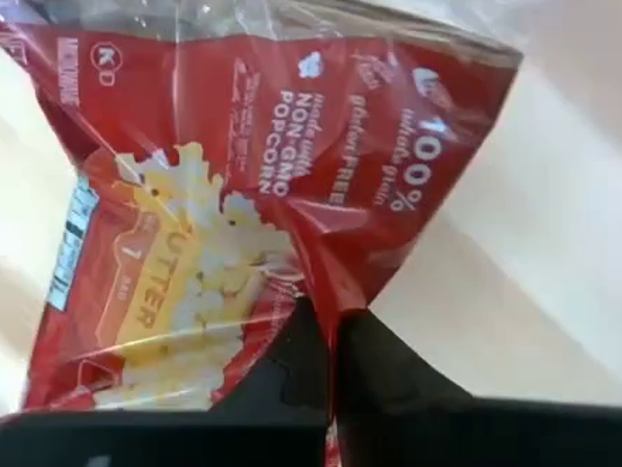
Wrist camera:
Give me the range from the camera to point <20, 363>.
19.0 cm, roughly.
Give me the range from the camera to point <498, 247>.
14.2 cm, roughly.
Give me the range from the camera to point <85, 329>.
12.2 cm, roughly.
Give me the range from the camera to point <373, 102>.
10.4 cm, roughly.
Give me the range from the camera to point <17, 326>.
18.3 cm, roughly.
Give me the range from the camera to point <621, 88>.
12.3 cm, roughly.
